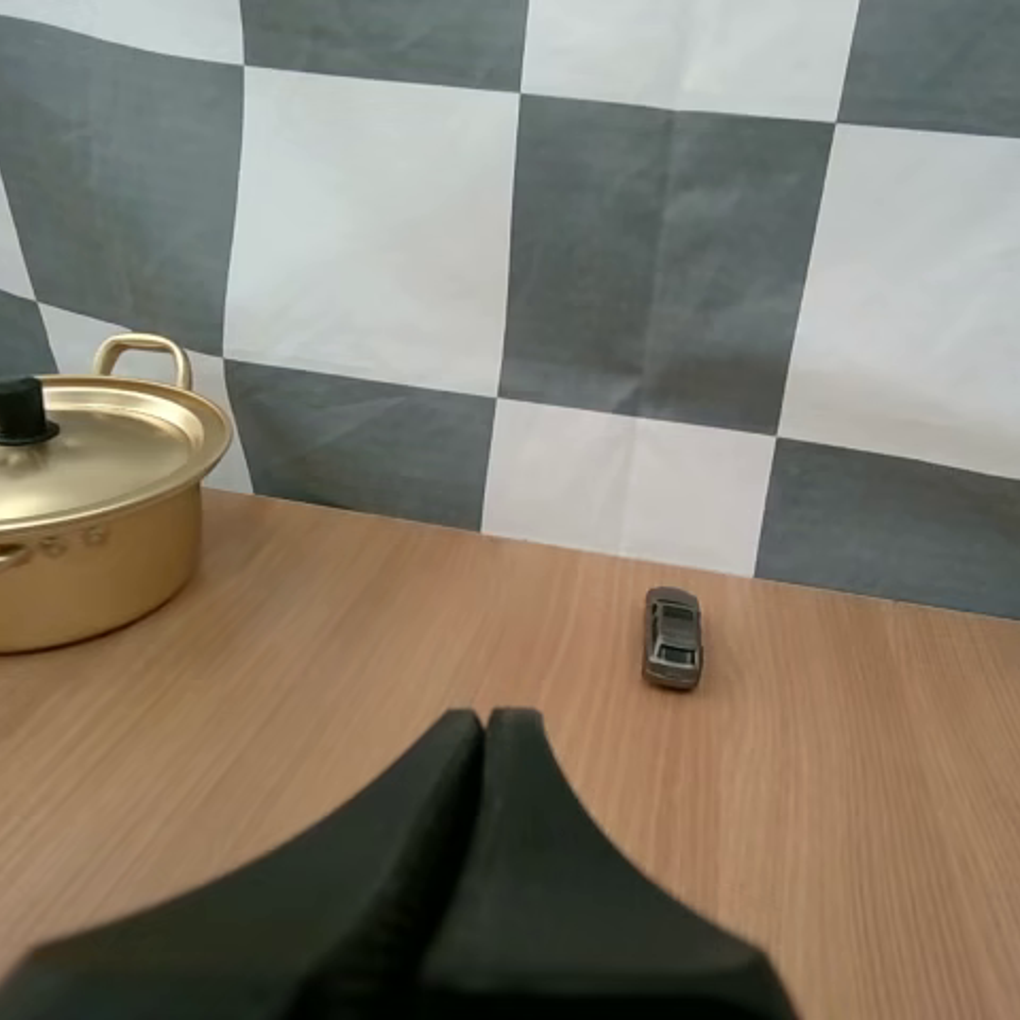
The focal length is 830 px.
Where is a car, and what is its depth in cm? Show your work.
Position in the image: (672, 638)
Opposite edges: (647, 639), (702, 639)
Apparent span = 702 - 647 = 55 px
Actual span ≈ 2.5 cm
Distance = focal length × actual span / apparent span = 830 × 2.5 / 55 = 37.7 cm
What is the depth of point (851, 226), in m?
0.401
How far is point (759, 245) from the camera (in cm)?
41.5
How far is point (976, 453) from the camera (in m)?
0.419
